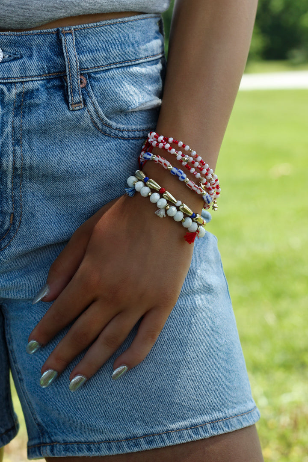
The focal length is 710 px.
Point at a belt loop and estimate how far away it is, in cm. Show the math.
Position in the image: (71, 69)
Edges: (67, 30), (76, 109)
Size in the image = √((76 - 67)² + (109 - 30)²) = 80 px
Actual size ≈ 5.8 cm
Depth = focal length × actual size / size in the image = 710 × 5.8 / 80 = 51.5 cm
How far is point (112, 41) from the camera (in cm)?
53.8
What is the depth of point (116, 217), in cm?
52.3
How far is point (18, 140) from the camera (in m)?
0.517
